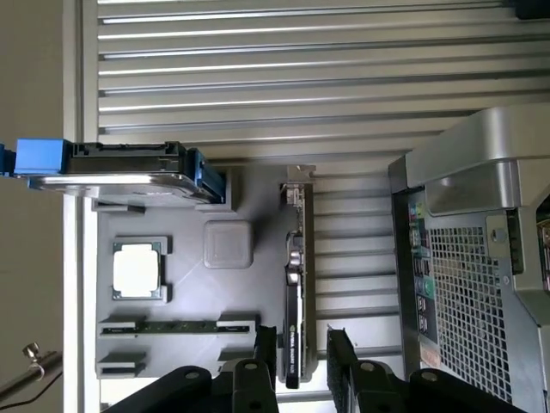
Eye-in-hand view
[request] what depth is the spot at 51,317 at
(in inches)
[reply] The spot at 51,317 sits about 46.2 inches away.
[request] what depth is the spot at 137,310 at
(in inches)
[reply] The spot at 137,310 sits about 13.1 inches away.
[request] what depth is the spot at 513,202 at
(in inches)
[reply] The spot at 513,202 sits about 7.2 inches away.
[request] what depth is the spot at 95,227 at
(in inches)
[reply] The spot at 95,227 sits about 13.6 inches away.
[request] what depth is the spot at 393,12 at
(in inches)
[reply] The spot at 393,12 sits about 14.4 inches away.
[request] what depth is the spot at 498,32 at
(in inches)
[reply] The spot at 498,32 sits about 14.4 inches away.
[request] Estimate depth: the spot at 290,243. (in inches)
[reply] 11.0 inches from the camera.
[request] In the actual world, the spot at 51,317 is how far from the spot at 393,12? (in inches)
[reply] Looks like 53.3 inches.
